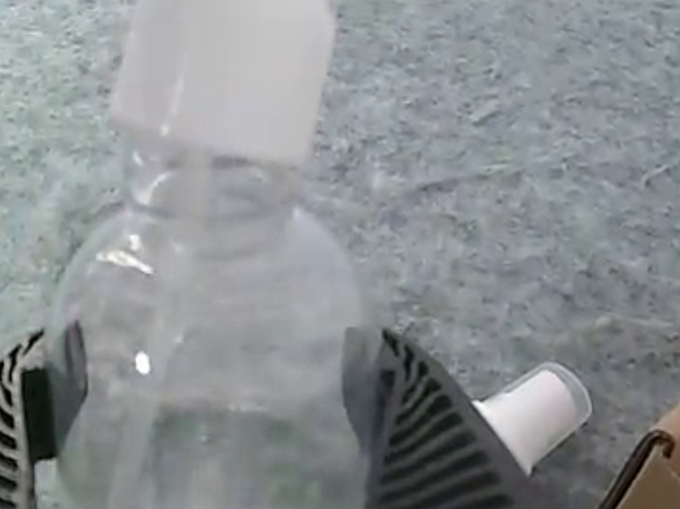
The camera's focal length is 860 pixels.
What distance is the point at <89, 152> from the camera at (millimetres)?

Close to 336 millimetres.

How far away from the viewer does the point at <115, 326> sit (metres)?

Somewhere near 0.122 metres.

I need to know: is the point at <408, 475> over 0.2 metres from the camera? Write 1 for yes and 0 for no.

0

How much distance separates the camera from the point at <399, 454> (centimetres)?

10.6 centimetres or so.

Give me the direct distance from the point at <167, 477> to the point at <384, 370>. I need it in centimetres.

roughly 3.6 centimetres

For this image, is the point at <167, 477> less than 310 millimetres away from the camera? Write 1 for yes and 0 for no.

1

